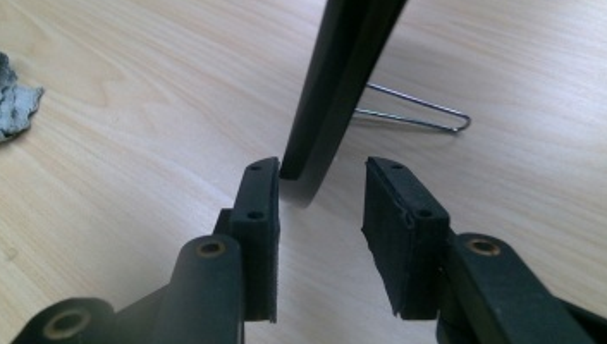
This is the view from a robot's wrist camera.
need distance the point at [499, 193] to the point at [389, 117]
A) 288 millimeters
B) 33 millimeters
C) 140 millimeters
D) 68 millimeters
D
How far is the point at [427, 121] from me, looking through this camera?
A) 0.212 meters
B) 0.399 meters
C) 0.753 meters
A
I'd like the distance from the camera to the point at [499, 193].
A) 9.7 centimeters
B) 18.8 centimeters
B
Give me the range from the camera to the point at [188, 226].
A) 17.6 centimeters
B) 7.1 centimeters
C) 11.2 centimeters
A
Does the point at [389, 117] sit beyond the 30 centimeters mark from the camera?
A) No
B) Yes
A
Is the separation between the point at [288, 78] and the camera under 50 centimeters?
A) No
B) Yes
B
